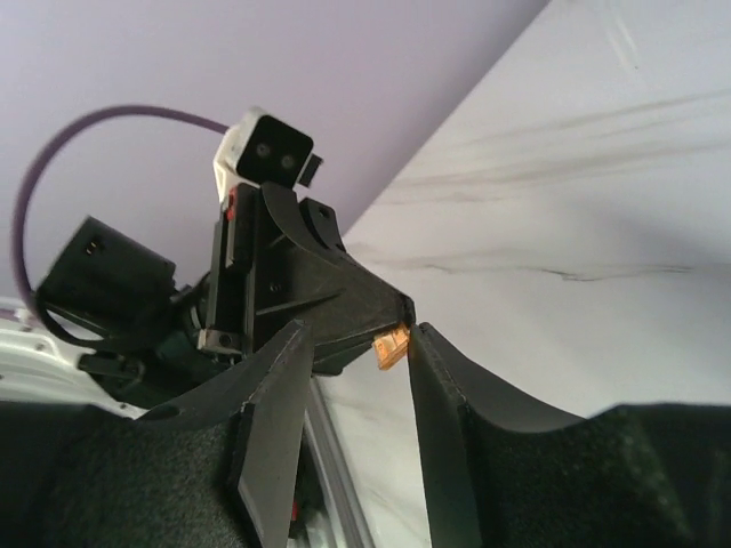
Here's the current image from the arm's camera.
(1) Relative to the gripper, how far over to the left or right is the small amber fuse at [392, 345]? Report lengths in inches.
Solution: right: 0.6
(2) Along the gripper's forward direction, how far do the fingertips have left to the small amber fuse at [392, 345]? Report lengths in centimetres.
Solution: 1.0
